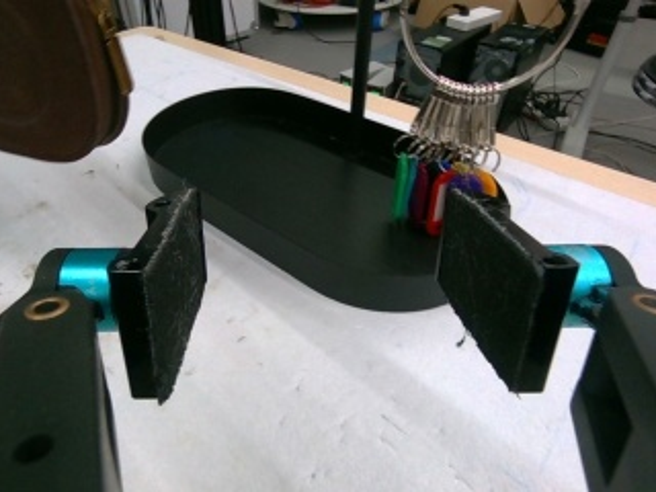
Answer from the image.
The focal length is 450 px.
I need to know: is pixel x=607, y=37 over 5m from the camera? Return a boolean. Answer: False
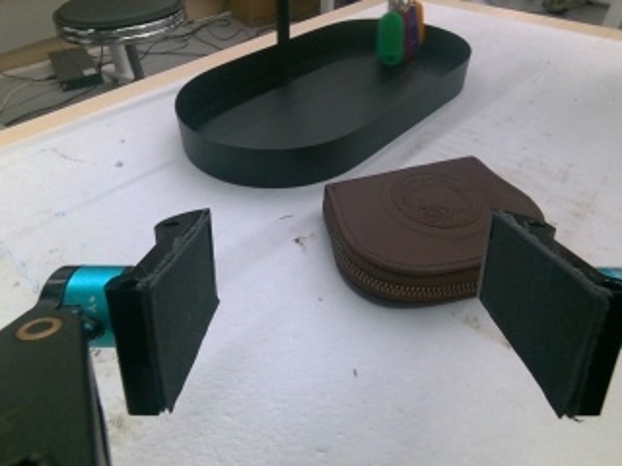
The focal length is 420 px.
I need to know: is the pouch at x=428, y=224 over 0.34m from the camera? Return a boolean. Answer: False
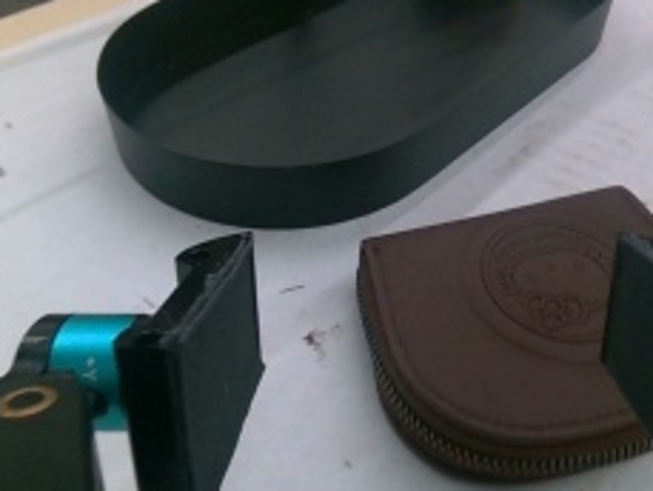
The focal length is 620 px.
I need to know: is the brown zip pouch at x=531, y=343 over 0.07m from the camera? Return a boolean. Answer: True
